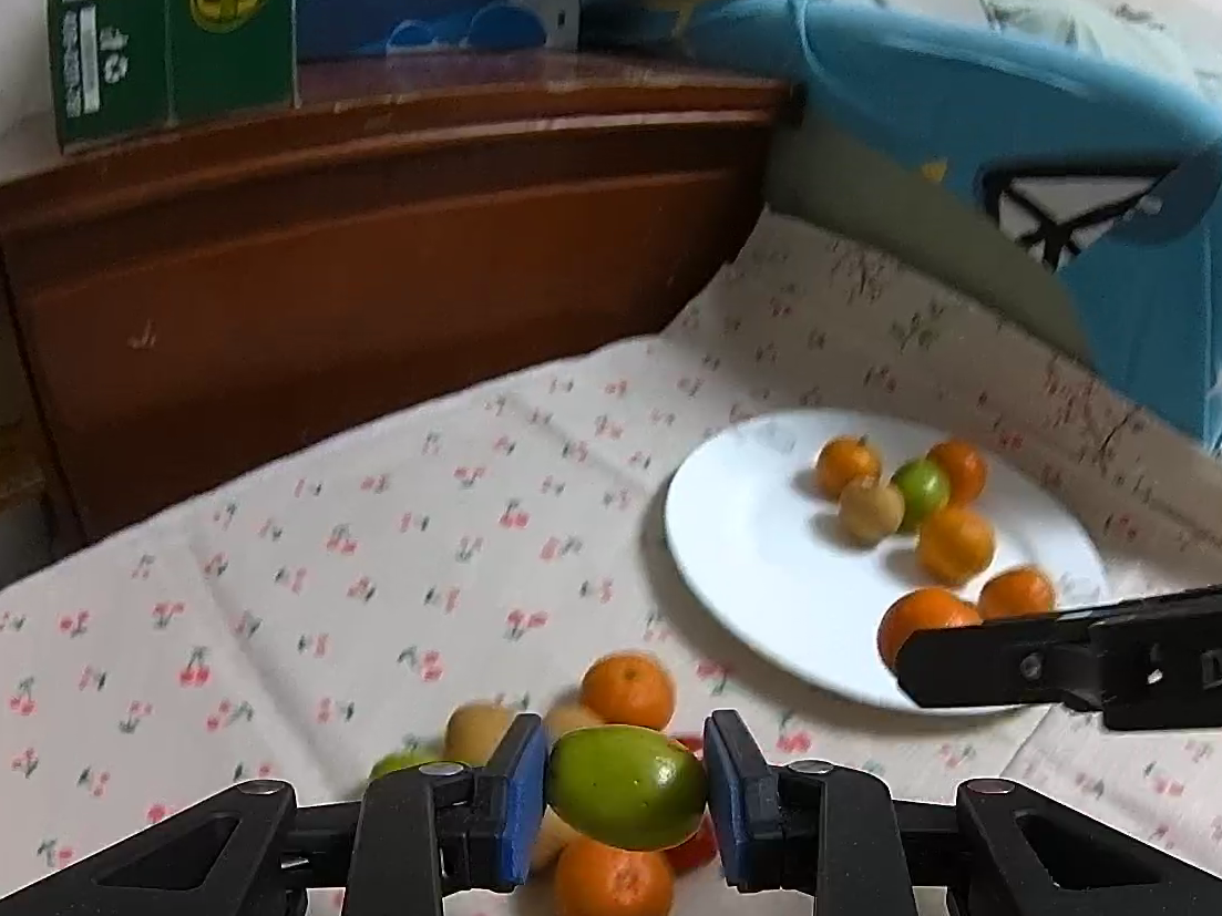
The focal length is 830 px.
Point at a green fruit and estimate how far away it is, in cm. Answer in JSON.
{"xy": [627, 789], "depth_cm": 13.5}
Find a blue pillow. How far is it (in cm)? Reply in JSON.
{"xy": [1054, 146], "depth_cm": 34.2}
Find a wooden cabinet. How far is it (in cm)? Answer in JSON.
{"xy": [367, 257], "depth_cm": 39.6}
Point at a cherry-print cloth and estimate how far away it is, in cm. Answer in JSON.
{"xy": [300, 567], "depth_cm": 32.6}
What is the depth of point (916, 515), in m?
0.37
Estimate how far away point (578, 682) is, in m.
0.30
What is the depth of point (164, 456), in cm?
38.9
